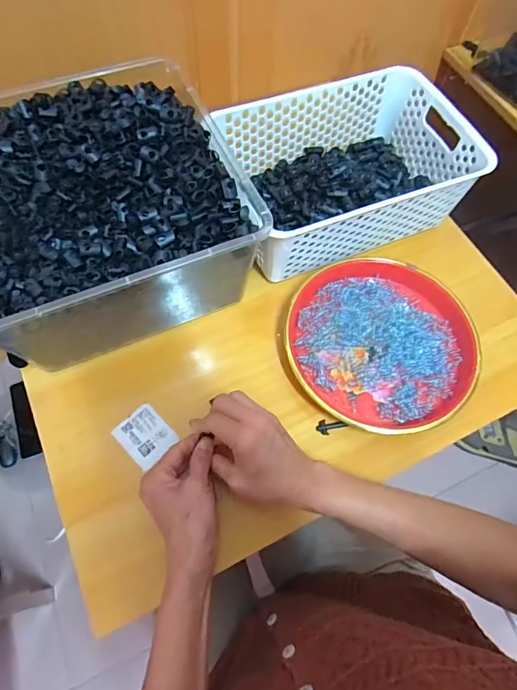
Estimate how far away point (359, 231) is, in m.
0.505
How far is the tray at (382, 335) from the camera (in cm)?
50.2
